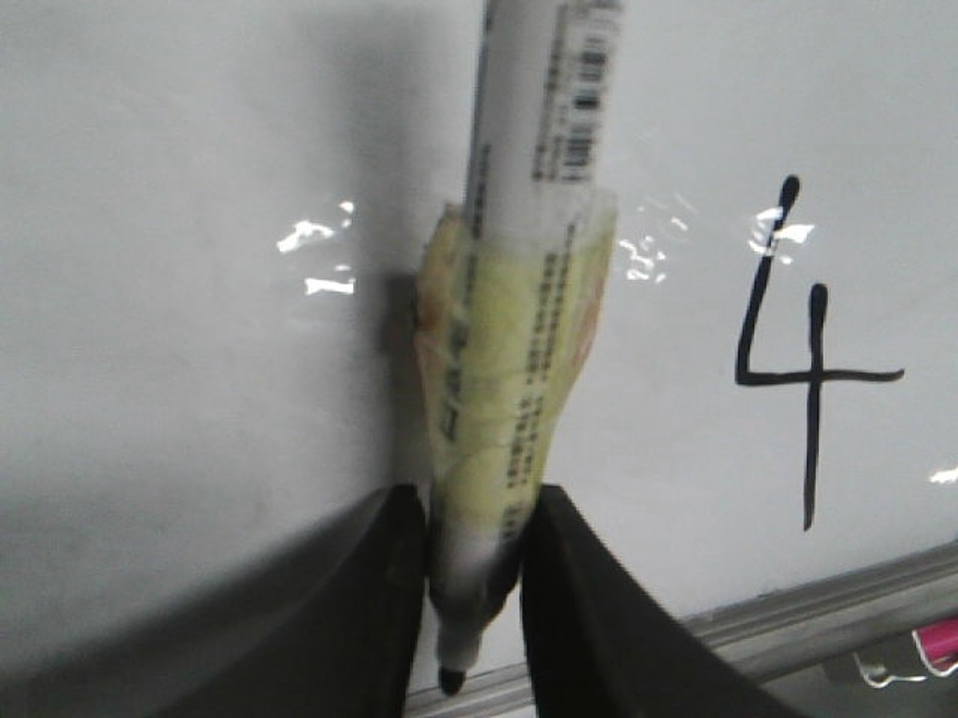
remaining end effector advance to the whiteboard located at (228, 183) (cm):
1.1
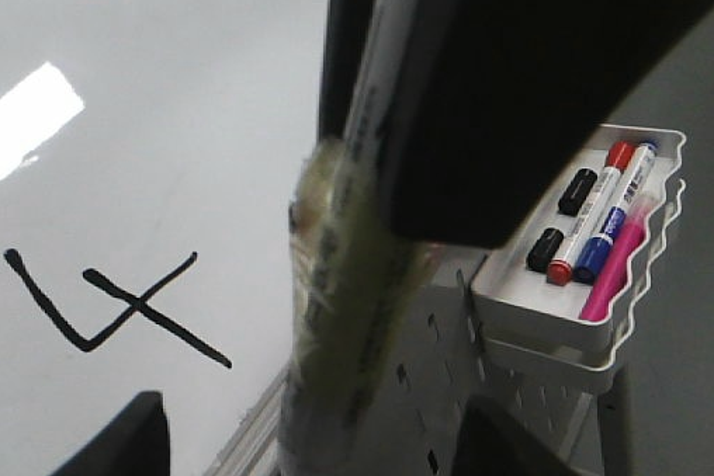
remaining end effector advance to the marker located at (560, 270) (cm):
32.5
